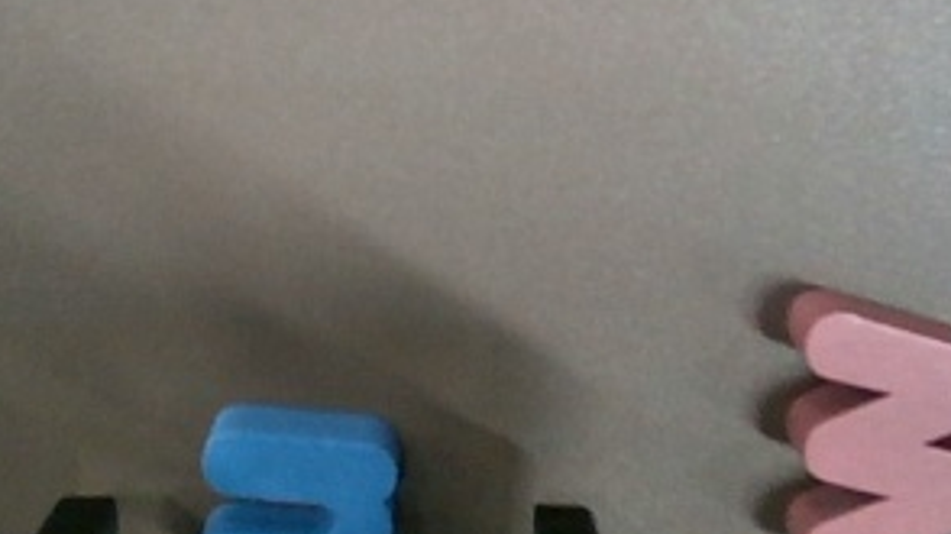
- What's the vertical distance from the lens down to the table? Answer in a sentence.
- The lens's height over the table is 146 mm.
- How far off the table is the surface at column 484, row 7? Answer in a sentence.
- The surface at column 484, row 7 is 0 mm above the table.
